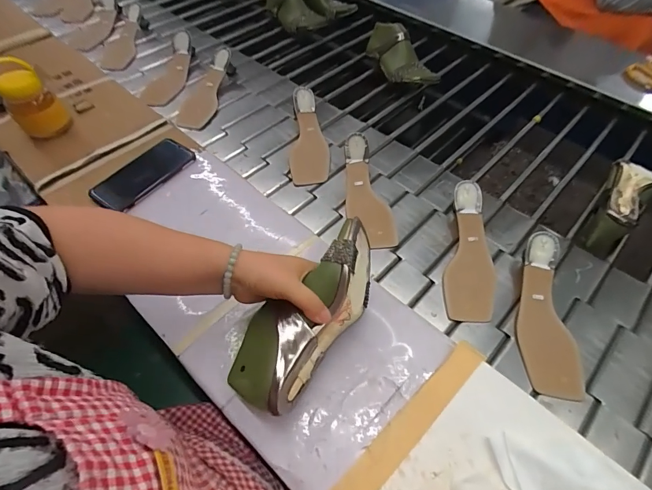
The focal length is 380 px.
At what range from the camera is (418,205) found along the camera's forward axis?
67.2 cm

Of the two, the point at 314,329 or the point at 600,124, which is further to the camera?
the point at 600,124

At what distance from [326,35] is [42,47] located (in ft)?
2.18

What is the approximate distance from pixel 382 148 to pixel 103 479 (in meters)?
0.67

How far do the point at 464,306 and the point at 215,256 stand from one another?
35.9cm

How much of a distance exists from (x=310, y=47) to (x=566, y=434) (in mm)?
1020

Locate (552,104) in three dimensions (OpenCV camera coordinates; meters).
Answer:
(0.543, -0.336, 0.879)

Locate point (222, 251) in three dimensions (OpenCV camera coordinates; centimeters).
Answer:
(-11.1, 0.7, 41.4)

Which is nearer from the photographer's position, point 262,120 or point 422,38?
point 262,120

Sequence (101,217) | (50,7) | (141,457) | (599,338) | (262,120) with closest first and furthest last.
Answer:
(141,457) → (101,217) → (599,338) → (262,120) → (50,7)

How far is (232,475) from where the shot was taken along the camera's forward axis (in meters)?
0.43

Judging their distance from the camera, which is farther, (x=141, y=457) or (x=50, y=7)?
(x=50, y=7)

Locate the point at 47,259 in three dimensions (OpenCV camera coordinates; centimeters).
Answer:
(-24.4, 1.2, 34.4)

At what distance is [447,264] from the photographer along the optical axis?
59.3 centimetres

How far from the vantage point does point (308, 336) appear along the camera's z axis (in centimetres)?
40.6

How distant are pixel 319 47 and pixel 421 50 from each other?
282mm

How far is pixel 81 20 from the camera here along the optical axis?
1.05 metres

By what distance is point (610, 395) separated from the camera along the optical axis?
0.48 meters

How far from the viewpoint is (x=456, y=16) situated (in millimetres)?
1278

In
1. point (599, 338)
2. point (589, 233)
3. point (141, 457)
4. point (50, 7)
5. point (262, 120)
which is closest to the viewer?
point (141, 457)

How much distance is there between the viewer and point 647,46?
1.02m

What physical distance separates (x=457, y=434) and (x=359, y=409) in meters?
0.11

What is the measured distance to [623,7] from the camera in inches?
37.74
